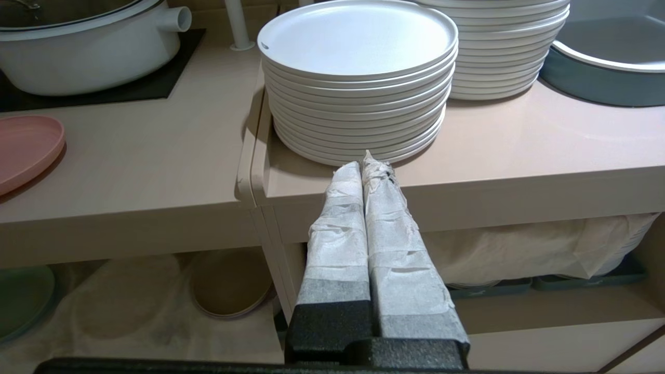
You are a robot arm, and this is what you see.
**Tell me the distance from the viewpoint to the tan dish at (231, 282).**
71.1 cm

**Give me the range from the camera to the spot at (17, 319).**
70.6 cm

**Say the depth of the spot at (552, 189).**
37.5 cm

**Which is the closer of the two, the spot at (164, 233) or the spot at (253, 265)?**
The spot at (164, 233)

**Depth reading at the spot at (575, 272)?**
66.0 cm

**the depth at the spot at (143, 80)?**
57.3 cm

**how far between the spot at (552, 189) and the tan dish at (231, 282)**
61.3 cm

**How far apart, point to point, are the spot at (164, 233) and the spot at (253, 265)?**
36.7 cm

